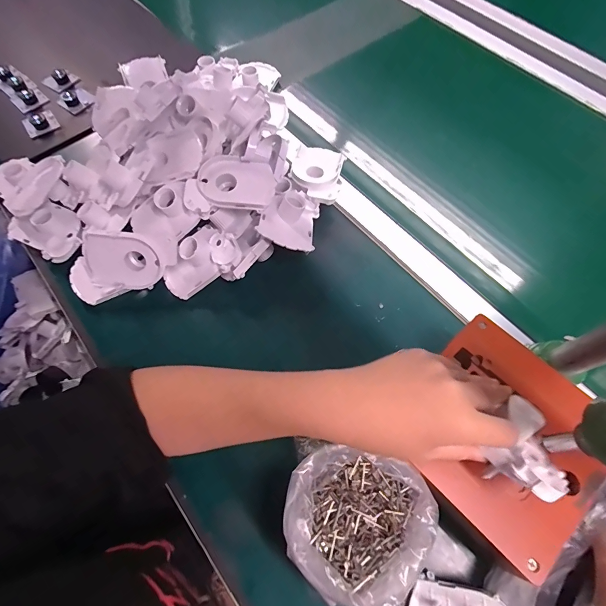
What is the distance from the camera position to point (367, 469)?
28.7cm

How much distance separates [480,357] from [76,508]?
334 millimetres

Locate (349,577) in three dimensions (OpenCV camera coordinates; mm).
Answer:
(33, 192, 250)

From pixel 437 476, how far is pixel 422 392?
103 mm

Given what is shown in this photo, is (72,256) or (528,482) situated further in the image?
(72,256)

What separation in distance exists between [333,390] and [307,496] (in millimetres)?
88

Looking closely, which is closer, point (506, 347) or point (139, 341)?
point (506, 347)

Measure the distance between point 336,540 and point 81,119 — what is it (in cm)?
62.5

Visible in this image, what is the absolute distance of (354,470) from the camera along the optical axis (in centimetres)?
28.0

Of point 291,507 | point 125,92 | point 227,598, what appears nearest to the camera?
point 291,507

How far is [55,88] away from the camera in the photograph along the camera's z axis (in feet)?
1.908

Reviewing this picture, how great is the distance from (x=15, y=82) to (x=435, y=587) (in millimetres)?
848

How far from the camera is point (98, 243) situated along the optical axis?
395 mm

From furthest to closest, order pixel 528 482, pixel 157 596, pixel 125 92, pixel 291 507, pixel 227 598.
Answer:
pixel 125 92, pixel 227 598, pixel 291 507, pixel 528 482, pixel 157 596

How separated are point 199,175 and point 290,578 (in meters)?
0.420

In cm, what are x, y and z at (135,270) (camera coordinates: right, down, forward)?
(-19.4, -3.8, 41.3)

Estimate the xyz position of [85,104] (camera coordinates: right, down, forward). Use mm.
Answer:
(-337, -309, 556)

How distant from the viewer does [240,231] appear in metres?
0.434

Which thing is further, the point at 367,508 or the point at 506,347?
the point at 506,347

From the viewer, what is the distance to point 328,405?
25.2 centimetres

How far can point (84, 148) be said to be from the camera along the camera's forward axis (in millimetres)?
541

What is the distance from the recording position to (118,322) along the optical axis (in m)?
0.421

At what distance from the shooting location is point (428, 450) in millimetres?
232
